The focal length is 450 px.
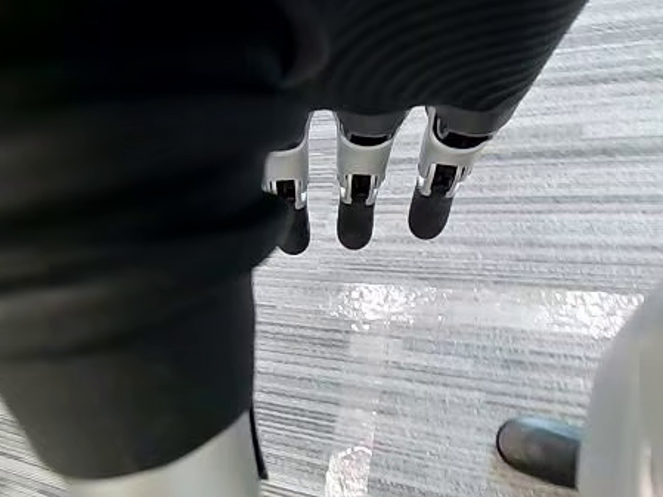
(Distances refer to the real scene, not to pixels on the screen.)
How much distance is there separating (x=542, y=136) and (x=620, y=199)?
13.7 cm

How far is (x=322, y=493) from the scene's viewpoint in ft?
1.839

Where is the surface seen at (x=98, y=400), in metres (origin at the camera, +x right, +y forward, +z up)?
(-0.029, 0.054, -0.019)

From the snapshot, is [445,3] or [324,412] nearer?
[445,3]

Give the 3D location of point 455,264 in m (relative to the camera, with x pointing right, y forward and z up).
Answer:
(0.169, 0.619, -0.023)

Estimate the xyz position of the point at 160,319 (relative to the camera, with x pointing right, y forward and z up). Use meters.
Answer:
(-0.021, 0.054, -0.009)

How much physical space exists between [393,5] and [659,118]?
70.7cm

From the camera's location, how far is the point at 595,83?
66.3 centimetres

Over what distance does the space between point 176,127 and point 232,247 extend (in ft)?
0.057

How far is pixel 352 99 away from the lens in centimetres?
9.1

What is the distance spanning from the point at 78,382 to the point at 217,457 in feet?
0.073

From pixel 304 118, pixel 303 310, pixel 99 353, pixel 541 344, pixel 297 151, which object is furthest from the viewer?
pixel 303 310

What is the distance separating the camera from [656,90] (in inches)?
24.88

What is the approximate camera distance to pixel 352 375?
607 mm

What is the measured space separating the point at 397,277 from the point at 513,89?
547 mm

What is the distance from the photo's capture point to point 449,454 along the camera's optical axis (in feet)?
1.747

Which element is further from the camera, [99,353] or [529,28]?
[529,28]

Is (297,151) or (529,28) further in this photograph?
(297,151)

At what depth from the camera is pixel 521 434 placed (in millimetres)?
509

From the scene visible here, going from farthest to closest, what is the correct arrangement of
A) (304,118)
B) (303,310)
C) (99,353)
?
(303,310), (304,118), (99,353)

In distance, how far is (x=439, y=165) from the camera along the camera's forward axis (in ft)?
0.514

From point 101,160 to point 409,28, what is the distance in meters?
0.052

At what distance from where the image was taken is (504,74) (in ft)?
0.301
